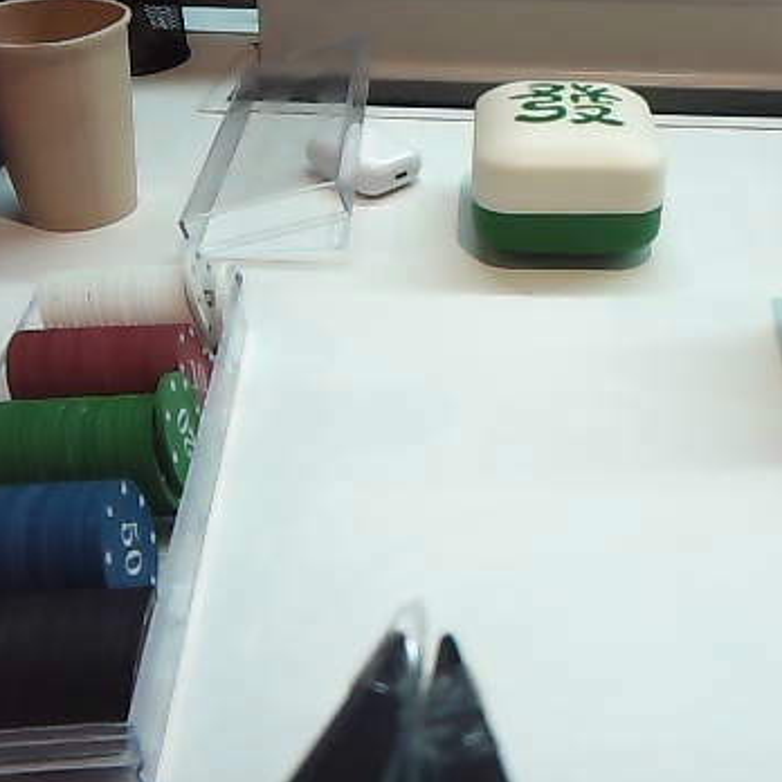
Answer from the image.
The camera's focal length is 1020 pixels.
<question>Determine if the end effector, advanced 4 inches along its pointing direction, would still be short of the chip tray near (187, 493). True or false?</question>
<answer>true</answer>
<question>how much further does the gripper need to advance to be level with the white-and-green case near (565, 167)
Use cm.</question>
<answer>about 33.9 centimetres</answer>
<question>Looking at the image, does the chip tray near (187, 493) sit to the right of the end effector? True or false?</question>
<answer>false</answer>
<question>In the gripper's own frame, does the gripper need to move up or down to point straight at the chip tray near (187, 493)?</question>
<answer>down</answer>
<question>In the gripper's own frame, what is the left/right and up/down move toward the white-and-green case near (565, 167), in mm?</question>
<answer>right 27 millimetres, down 95 millimetres</answer>
